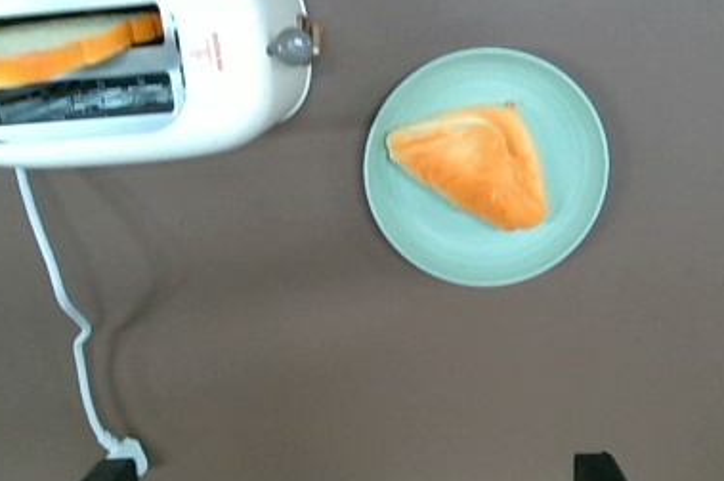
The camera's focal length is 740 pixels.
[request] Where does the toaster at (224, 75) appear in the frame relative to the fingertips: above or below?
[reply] above
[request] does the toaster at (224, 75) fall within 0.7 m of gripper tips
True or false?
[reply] true
